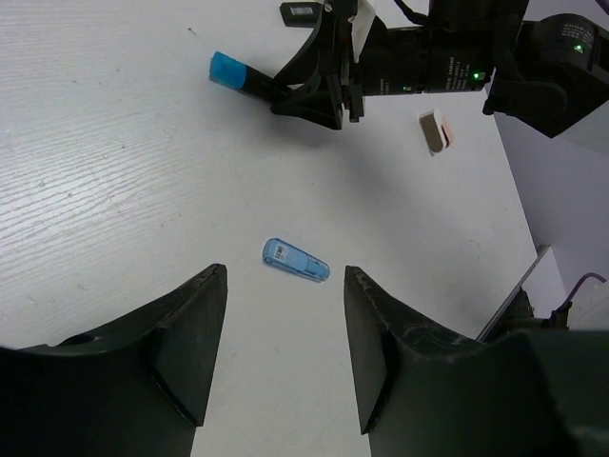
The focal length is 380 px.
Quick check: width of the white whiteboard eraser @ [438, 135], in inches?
1.5
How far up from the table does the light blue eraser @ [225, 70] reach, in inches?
0.8
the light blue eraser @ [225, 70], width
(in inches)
1.0
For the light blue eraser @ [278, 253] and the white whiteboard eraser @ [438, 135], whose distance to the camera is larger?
white whiteboard eraser
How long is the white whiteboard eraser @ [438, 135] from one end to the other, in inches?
2.4
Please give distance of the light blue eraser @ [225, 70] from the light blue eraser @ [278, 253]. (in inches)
7.4
